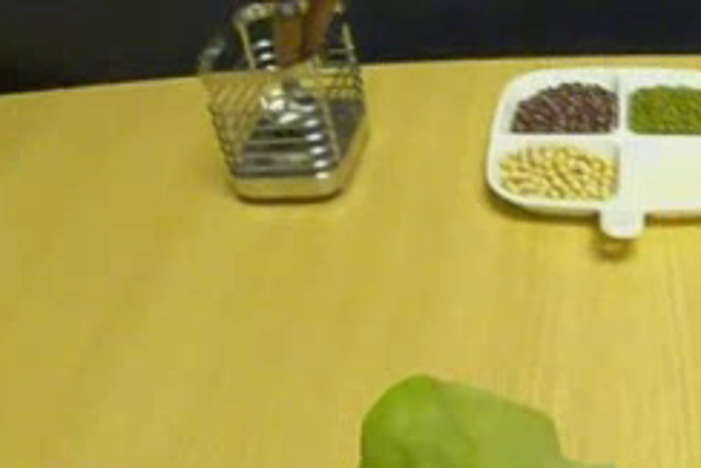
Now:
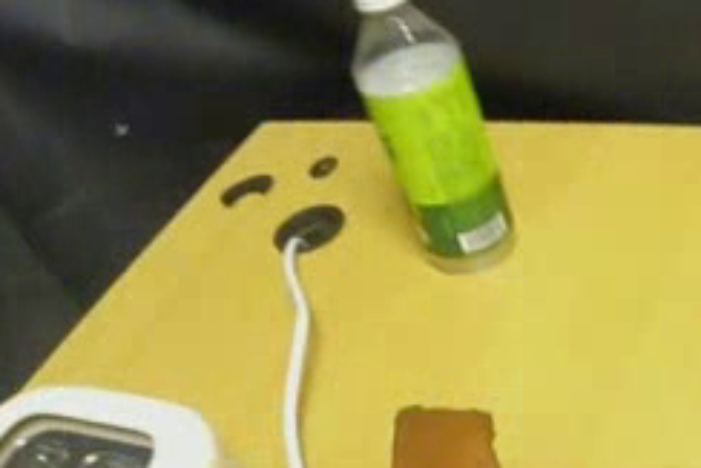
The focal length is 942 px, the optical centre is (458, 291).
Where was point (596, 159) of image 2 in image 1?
[61, 112]
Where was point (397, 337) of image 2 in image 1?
out of view
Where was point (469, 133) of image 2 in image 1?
out of view
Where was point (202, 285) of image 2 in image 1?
out of view
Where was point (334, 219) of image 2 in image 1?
out of view
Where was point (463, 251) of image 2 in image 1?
out of view
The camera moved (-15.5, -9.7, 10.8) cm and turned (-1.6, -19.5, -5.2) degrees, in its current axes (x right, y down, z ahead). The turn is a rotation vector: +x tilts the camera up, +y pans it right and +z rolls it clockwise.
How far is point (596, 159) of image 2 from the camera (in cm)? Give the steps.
In image 1: (61, 112)
Lens distortion: too large to triangulate
Depth by eye ≈ 67.9 cm
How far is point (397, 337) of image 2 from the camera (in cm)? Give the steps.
In image 1: out of view, so can't triangulate
Depth by eye ≈ 57.6 cm
